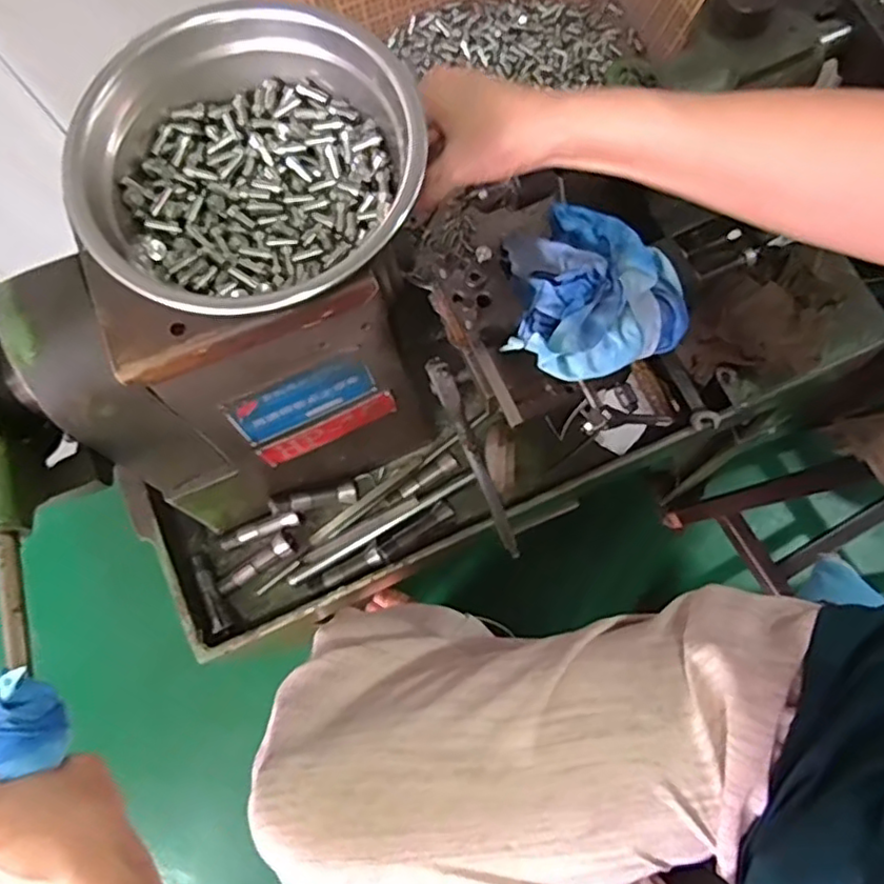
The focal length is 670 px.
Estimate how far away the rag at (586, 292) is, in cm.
42.0
